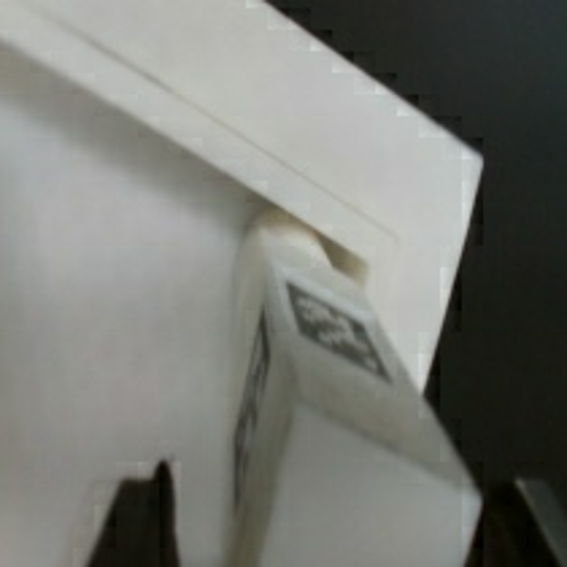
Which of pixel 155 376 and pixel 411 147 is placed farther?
pixel 155 376

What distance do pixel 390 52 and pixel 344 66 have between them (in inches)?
1.43

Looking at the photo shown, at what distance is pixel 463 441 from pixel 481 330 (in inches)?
1.12

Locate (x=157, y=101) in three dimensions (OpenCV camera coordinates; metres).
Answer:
(-0.033, -0.027, 0.115)

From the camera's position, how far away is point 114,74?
0.112 m

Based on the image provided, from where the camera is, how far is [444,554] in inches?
2.54

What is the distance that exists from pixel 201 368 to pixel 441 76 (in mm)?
104

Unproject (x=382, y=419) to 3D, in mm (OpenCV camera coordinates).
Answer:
(15, 12, 66)

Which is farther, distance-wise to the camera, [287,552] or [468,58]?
[468,58]

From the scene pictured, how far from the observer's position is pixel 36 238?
142mm

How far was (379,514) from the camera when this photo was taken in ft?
0.204

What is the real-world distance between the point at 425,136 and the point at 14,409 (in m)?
0.146

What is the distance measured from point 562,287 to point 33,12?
0.191m

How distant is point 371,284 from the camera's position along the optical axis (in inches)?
5.15

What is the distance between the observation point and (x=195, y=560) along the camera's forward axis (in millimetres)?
169

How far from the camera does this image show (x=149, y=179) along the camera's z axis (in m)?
0.143

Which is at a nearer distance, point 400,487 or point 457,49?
point 400,487

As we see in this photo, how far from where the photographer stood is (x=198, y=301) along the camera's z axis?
15.2cm

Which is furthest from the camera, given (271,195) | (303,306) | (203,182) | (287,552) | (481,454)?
(481,454)

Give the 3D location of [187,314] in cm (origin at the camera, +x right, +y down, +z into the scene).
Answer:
(-3.4, 0.6, 15.2)

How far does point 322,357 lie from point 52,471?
0.413 ft

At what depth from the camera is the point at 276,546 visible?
2.42 inches

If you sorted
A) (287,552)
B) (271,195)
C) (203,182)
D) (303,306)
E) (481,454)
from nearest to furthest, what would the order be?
(287,552) → (303,306) → (271,195) → (203,182) → (481,454)
